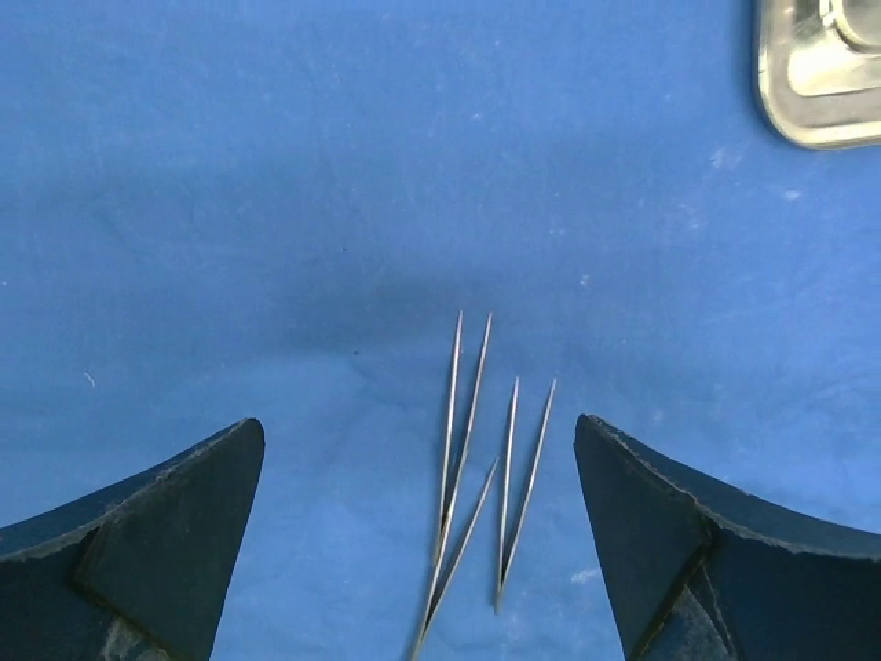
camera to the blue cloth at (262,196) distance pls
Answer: Seen from the camera, the blue cloth lies at a depth of 201 mm.
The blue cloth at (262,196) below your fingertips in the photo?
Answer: No.
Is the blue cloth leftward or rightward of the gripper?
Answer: Relative to the gripper, the blue cloth is on the left.
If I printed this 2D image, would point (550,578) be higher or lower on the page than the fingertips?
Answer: Point (550,578) is lower in the 2D image.
